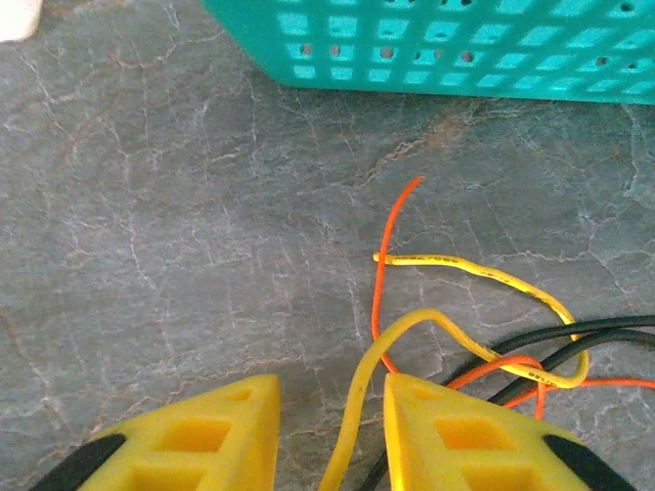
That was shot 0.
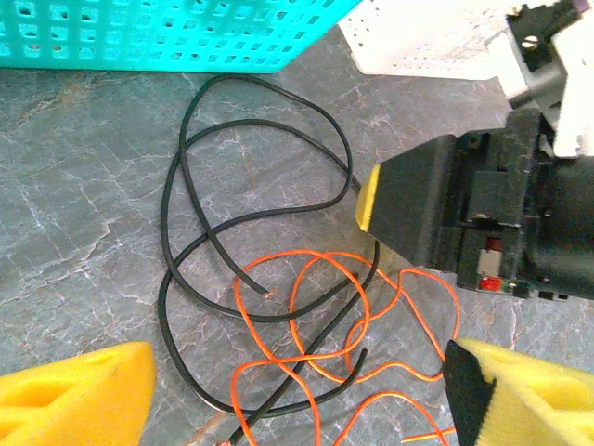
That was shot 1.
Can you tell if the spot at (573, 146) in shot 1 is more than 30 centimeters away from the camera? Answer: no
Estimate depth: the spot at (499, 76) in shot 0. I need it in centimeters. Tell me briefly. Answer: About 10.8 centimeters from the camera.
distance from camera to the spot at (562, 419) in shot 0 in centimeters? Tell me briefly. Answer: 11.5 centimeters or so.
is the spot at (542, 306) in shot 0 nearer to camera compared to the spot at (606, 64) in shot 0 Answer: no
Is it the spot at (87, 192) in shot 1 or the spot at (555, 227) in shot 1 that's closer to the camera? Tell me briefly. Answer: The spot at (555, 227) in shot 1 is in front.
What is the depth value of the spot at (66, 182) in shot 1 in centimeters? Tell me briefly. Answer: 16.2 centimeters.
